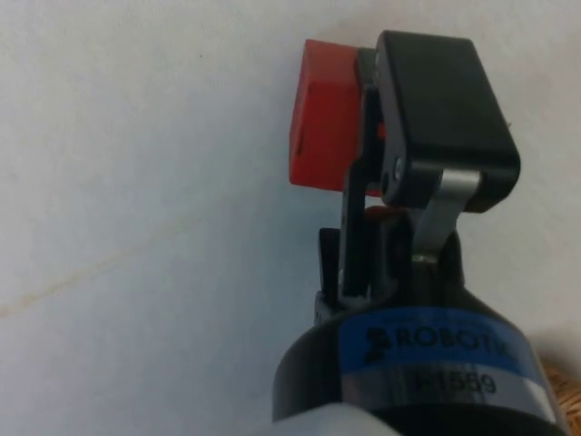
- Can you tell me which is farther away, the spot at pixel (4,394) or the spot at pixel (92,90)?
- I think the spot at pixel (4,394).
- How big is the depth gap between the spot at pixel (173,91) and the spot at pixel (334,84)? No need to be exact.
- 5 cm farther.
- Of the spot at pixel (189,180) and the red cube seen at (325,118), which lies nearer to the camera?
- Closer: the red cube seen at (325,118)
- Which is farther from the spot the photo was taken from, the spot at pixel (162,249) or the spot at pixel (144,59)?
- The spot at pixel (162,249) lies farther out.
- Please compute the straight-line distance between the spot at pixel (144,59) and the red cube seen at (325,118). No need to be exact.
- It comes to 10 cm.
